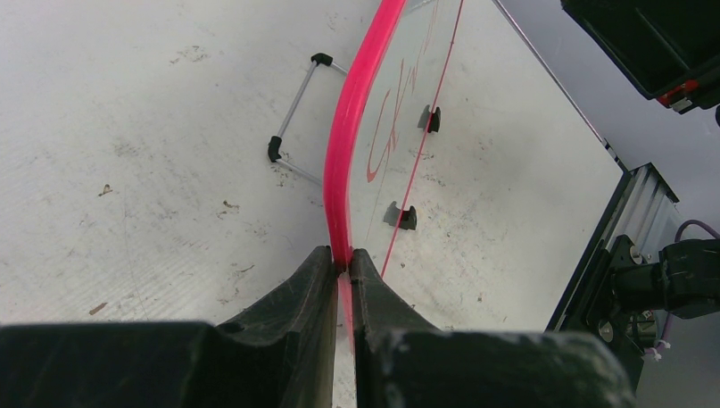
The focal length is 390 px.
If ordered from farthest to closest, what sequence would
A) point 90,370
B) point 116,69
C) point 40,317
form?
point 116,69 > point 40,317 > point 90,370

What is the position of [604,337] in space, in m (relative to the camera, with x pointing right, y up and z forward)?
(0.329, -0.179, 0.515)

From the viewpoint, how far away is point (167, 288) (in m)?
0.303

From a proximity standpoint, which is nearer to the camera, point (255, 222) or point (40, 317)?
point (40, 317)

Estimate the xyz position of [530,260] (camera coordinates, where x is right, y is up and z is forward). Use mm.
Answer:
(224, -74, 507)

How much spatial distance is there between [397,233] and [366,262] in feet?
0.990

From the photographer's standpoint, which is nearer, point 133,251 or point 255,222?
point 133,251

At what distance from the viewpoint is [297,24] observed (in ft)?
1.459

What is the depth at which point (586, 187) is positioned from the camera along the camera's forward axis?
620 mm

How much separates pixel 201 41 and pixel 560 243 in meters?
0.520

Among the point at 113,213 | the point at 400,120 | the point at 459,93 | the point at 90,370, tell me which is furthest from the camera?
the point at 459,93

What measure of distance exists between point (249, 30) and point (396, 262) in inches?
11.49

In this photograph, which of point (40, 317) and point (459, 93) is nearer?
point (40, 317)

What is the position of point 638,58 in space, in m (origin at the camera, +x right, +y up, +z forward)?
(0.168, 0.088, 0.234)

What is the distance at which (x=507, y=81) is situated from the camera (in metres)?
0.604

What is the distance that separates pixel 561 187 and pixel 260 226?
464mm

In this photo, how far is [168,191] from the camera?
12.81 inches

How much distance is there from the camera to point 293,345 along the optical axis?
60mm

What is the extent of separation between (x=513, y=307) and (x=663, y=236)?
413mm

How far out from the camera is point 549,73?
67.0 cm

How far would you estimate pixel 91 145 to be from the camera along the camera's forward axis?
1.012 feet

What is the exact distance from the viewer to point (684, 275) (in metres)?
0.456

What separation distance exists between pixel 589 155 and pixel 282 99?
0.529m
